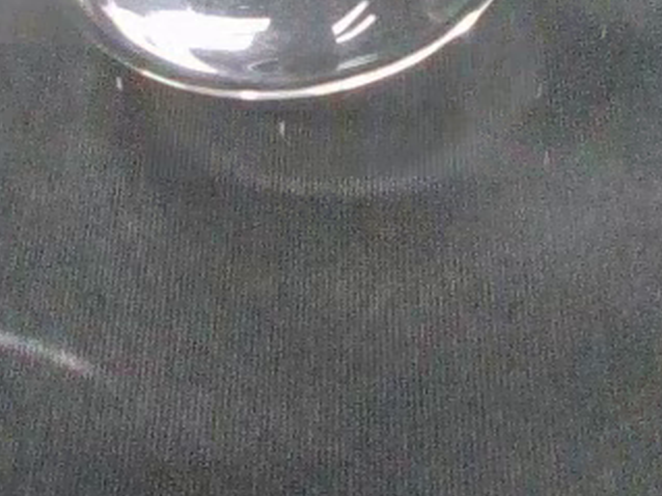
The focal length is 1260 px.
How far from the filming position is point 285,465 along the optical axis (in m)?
0.14

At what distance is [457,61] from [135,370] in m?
0.06

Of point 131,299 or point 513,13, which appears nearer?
point 131,299

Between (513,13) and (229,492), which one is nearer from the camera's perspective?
(229,492)

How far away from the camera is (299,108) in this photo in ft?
0.55

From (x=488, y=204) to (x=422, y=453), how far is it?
0.115 ft

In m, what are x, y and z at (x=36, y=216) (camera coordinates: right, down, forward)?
(-0.037, -0.004, 0.158)

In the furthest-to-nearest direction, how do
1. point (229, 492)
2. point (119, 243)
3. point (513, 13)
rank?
point (513, 13), point (119, 243), point (229, 492)

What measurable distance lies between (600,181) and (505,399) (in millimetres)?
33

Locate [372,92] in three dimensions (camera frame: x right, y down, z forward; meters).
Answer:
(0.005, -0.021, 0.167)

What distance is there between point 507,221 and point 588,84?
0.03m

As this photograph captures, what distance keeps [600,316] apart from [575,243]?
0.01 meters

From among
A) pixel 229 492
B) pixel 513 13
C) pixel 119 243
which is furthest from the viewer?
pixel 513 13

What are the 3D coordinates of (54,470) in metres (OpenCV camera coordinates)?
(-0.030, 0.024, 0.137)

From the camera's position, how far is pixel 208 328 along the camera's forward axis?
0.482 ft

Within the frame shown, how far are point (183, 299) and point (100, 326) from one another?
0.01 m

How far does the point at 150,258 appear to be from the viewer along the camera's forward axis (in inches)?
6.03

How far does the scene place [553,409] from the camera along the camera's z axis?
0.455 feet

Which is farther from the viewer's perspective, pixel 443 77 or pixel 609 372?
pixel 443 77

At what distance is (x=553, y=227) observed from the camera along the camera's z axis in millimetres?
153

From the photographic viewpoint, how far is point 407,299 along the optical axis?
5.82 inches

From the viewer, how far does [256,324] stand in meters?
0.15

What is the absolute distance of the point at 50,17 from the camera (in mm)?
180
